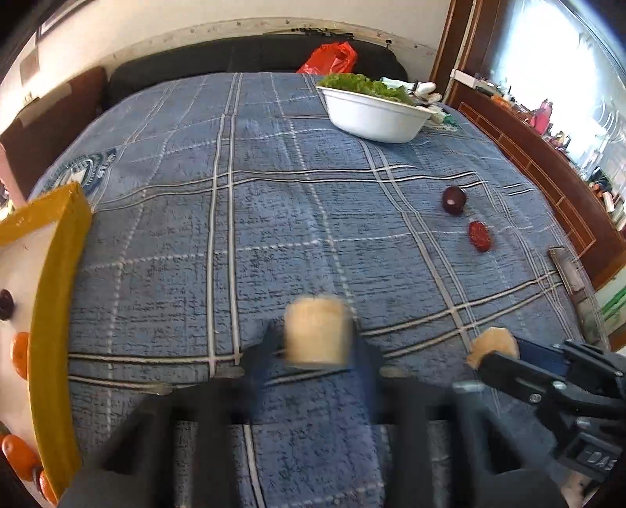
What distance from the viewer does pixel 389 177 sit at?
0.736 ft

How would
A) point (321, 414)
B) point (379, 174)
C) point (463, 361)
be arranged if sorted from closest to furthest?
point (321, 414) < point (463, 361) < point (379, 174)

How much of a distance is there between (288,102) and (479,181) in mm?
310

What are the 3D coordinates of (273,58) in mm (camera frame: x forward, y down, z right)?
(946, -1112, -210)

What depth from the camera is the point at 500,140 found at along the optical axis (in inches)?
28.13

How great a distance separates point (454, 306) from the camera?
0.149m

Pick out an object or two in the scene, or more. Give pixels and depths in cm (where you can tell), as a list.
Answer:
- yellow tray (55, 297)
- tabletop (274, 219): 17.5 cm

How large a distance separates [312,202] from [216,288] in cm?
10.1

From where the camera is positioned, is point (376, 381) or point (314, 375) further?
point (314, 375)

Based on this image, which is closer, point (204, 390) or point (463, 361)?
point (204, 390)

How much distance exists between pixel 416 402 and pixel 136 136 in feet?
1.351

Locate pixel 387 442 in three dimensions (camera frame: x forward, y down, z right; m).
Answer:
(0.097, 0.095, 0.040)

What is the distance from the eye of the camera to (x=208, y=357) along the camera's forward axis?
115 millimetres

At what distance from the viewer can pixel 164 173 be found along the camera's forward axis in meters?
0.197

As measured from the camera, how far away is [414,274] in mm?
162

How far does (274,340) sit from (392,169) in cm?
21.2

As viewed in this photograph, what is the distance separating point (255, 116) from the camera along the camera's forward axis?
0.923ft

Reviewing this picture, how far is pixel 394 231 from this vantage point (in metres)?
0.183
